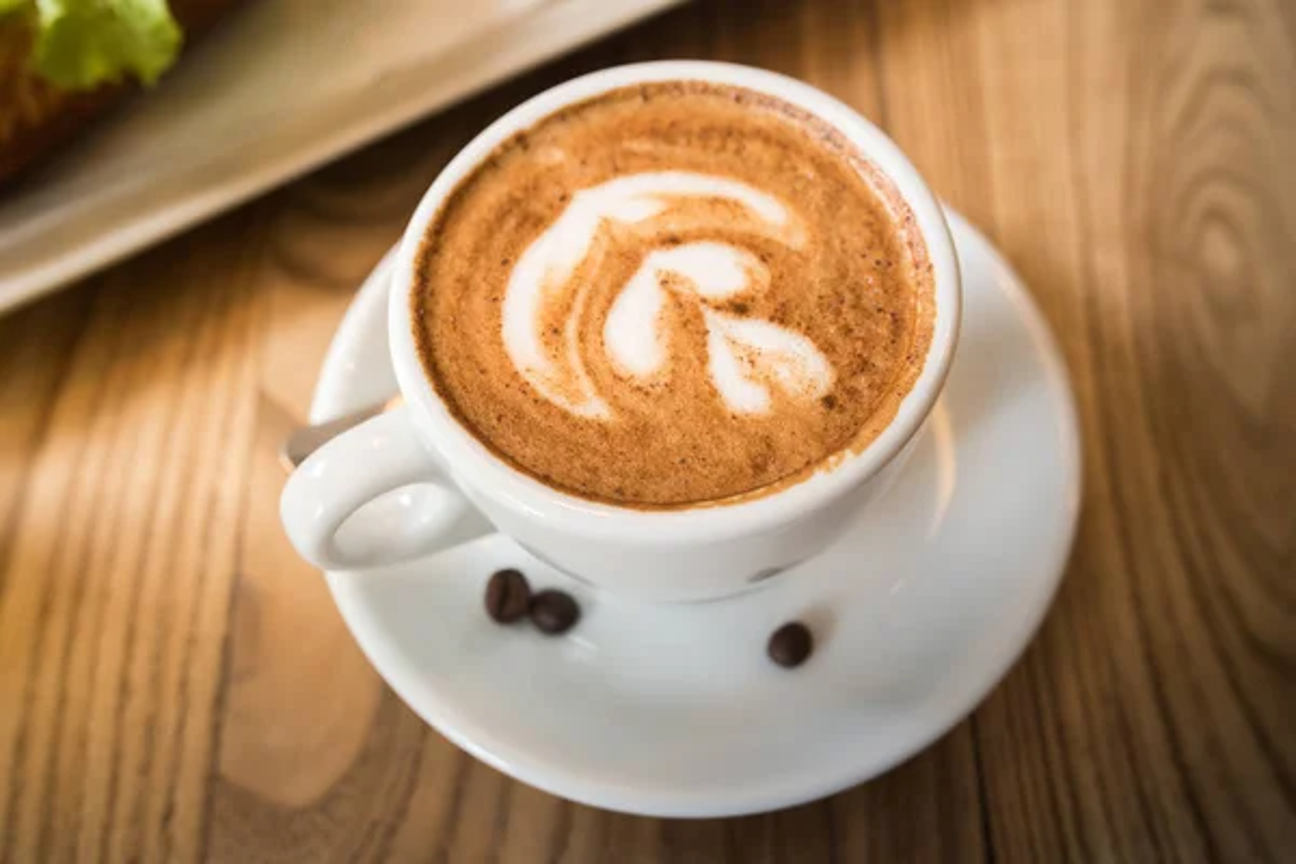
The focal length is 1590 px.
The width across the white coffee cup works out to 91 millimetres.
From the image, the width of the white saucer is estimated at 134 millimetres.
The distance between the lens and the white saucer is 308 millimetres.
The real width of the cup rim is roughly 99 millimetres.
